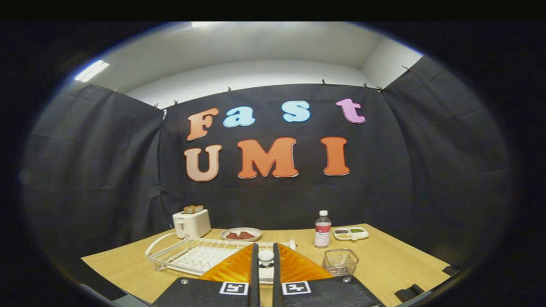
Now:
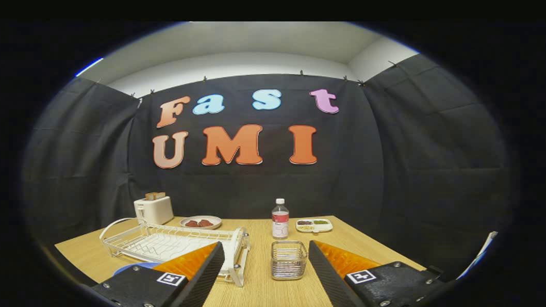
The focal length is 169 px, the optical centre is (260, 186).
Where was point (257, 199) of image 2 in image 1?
[294, 211]
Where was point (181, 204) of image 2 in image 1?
[218, 216]
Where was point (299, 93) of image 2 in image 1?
[326, 104]
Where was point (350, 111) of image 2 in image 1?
[375, 120]
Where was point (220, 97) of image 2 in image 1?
[249, 109]
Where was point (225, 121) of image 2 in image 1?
[257, 134]
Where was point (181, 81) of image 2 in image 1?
[204, 92]
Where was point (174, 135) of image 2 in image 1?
[206, 148]
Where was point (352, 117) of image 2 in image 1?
[379, 126]
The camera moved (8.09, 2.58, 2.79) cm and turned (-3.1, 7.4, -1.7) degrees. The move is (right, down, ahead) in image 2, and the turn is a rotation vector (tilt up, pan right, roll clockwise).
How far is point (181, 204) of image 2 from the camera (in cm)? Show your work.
Same point in image 1: (218, 216)
Lens distortion: too large to triangulate
Depth by eye ≈ 93.2 cm
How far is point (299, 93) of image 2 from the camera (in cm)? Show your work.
Same point in image 1: (326, 104)
Lens distortion: too large to triangulate
Depth by eye ≈ 85.2 cm
